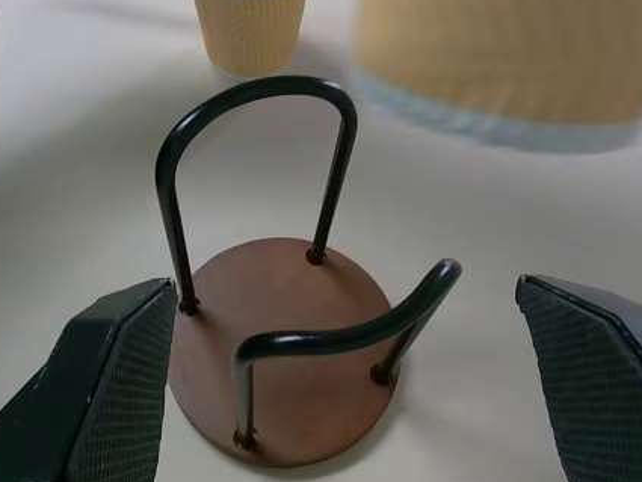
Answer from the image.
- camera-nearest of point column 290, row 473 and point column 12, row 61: Point column 290, row 473.
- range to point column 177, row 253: 21.7 cm.
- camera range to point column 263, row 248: 29.0 cm.
